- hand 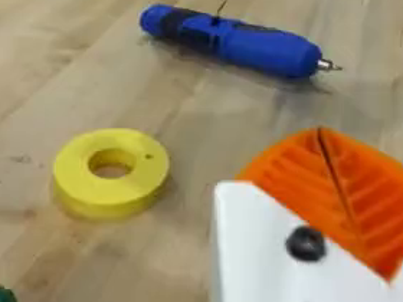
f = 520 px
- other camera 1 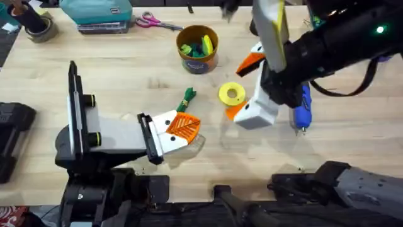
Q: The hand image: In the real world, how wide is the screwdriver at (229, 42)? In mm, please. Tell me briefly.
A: Edge to edge, the screwdriver at (229, 42) spans 45 mm.
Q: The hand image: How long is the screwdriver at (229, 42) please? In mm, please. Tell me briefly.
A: The actual length of the screwdriver at (229, 42) is close to 227 mm.
